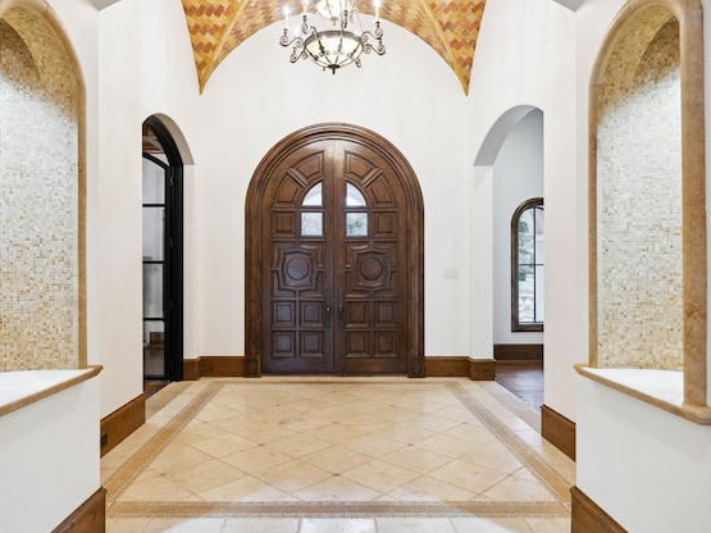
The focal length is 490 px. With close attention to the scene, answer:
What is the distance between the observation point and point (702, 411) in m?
1.52

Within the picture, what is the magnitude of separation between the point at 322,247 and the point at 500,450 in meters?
3.14

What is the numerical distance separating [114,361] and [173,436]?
2.33 feet

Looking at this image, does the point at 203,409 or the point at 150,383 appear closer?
the point at 203,409

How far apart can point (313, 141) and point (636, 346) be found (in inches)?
173

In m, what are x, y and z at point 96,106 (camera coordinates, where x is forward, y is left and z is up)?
(2.35, 1.26, 0.78)

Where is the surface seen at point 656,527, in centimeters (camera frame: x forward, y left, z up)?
(176, -106, -92)

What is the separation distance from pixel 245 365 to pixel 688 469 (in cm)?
474

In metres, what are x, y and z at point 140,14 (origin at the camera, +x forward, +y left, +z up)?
(3.96, 1.77, 2.07)

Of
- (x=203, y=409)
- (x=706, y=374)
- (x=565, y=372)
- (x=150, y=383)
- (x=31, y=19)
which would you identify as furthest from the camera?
(x=150, y=383)

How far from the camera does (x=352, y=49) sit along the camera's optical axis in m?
3.97

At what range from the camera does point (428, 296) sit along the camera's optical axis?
580 cm

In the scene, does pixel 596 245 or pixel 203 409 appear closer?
pixel 596 245

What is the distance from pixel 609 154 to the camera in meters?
2.25

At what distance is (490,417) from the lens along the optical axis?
4211 mm

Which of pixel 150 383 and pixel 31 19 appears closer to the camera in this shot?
pixel 31 19

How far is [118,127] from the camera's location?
3618 millimetres

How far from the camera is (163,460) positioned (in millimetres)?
3177

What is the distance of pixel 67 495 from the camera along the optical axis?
6.51ft

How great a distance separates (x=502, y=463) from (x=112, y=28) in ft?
13.3

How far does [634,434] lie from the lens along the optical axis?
6.24 ft

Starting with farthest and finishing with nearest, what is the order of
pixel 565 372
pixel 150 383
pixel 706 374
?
1. pixel 150 383
2. pixel 565 372
3. pixel 706 374

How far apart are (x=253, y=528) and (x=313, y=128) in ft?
14.6
